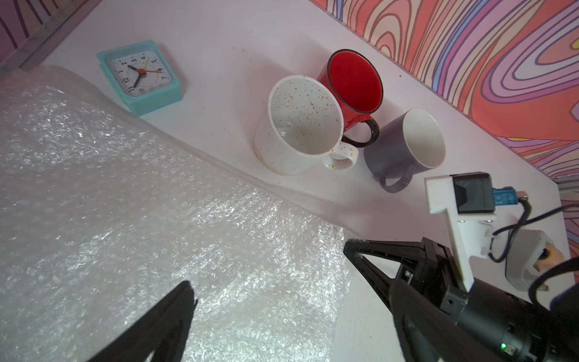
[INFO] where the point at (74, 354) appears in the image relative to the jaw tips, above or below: below
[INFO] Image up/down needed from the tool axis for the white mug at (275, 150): up
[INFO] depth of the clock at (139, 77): 8.8 in
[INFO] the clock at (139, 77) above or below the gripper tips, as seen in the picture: above
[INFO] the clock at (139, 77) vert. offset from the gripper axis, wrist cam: up by 3.2 in
